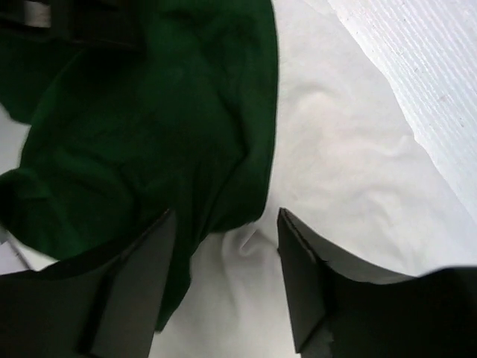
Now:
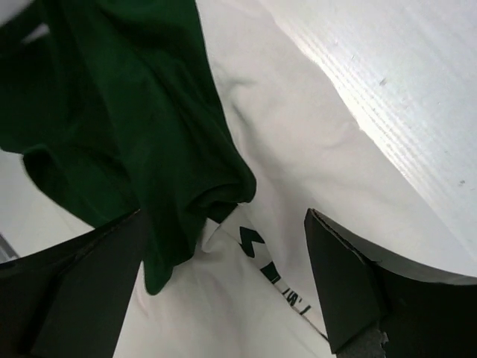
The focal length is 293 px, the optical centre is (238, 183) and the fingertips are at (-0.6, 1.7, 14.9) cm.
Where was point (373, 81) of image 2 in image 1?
[433, 96]
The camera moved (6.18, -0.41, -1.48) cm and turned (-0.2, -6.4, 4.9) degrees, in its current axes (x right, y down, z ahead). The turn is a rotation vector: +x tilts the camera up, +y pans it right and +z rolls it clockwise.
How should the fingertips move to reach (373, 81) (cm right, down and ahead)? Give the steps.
Same point in image 1: (433, 96)
Lens distortion: small
Corrected for the turn = (433, 96) rotated by (0.2, 6.4, -4.9) degrees = (475, 68)
Parallax in x = 475 - 373 = 102 px
Pixels from centre = 475 - 238 = 237 px
Depth = (focal length · move right - pixels from centre · move ahead) / parallax = (293 · 6.18 - 237 · (-1.48)) / 102 = (1810.74 - (-350.76)) / 102 = 2161.5 / 102 = 21.2 cm
Right of the camera = (x - centre x) · depth / focal length = (373 - 238) · 21.2 / 293 = 9.8 cm
Down from the camera = (y - centre y) · depth / focal length = (81 - 183) · 21.2 / 293 = -7.4 cm
From the fingertips = (right, down, depth) - fingertips = (9.8, -7.4, 21.2) - (-0.6, 1.7, 14.9) = (10.4, -9.1, 6.3) cm
Would the fingertips close on that exact spot? no
